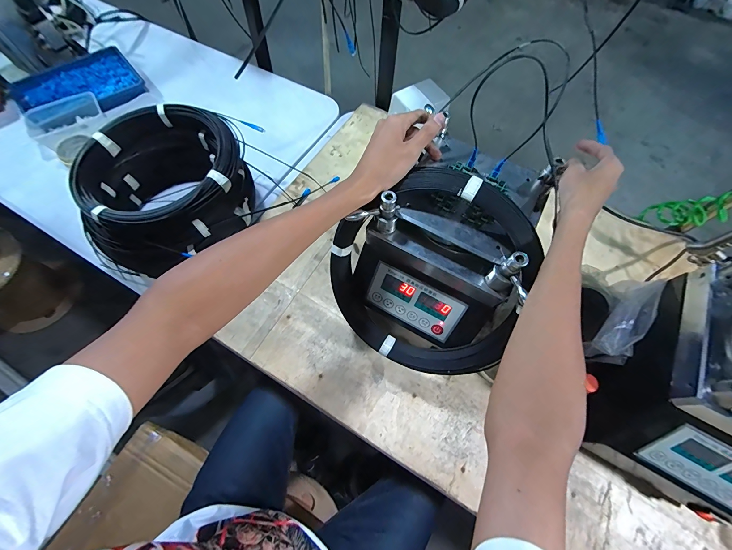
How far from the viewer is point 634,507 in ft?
1.679

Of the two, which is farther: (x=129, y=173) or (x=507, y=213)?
(x=129, y=173)

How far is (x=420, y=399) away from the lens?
0.576 metres

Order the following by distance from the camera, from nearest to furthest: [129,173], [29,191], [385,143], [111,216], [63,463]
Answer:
[63,463] < [385,143] < [111,216] < [129,173] < [29,191]

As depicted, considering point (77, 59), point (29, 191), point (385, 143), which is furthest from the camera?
point (77, 59)

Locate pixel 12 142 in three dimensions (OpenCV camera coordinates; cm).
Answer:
(-100.3, -37.6, 87.3)

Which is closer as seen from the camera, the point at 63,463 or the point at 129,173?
the point at 63,463

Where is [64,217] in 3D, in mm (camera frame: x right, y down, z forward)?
(-745, -142, 760)

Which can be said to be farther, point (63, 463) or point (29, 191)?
point (29, 191)

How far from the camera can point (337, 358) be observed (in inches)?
23.74

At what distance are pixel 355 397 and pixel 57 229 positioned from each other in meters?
0.810

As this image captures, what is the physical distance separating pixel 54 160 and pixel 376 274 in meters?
0.956

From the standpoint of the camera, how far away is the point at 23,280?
4.690 feet

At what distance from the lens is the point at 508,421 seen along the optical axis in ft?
0.956

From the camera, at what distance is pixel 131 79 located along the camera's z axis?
97.5cm

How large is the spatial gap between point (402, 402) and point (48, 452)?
18.93 inches

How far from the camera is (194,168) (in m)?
0.780

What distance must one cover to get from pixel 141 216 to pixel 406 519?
721 mm

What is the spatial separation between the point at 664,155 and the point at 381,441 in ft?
8.388

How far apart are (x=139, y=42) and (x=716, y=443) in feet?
5.853

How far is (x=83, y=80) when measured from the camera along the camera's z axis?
97.0 centimetres

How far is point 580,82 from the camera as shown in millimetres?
2109

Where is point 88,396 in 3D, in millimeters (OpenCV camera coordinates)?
(-193, 85, 214)
